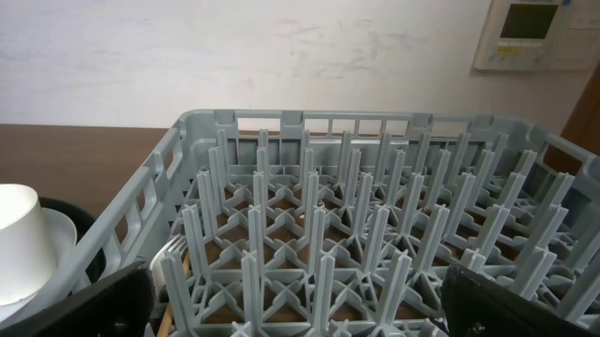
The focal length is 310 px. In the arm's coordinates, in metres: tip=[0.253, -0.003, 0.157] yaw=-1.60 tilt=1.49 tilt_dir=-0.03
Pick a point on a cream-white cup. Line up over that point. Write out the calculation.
Cream-white cup: at (28, 258)
Where the gripper would land: below the picture
Error right in the picture ≈ -0.221 m
Error up in the picture ≈ 0.113 m
Picture right, in the arm's axes = (cos(yaw), sin(yaw)) = (cos(-1.60), sin(-1.60)) = (-0.029, -1.000)
Picture up, in the arm's axes = (-sin(yaw), cos(yaw)) = (1.000, -0.029)
Move = error right × picture right + error up × picture up = -0.221 × (-0.029, -1.000) + 0.113 × (1.000, -0.029) = (0.119, 0.218) m
Goal = tip + move = (0.253, -0.003) + (0.119, 0.218) = (0.372, 0.215) m
Distance to move = √(0.119² + 0.218²) = 0.248 m
Lined up before the move (within 0.02 m)? 0.248 ≥ 0.02, so no
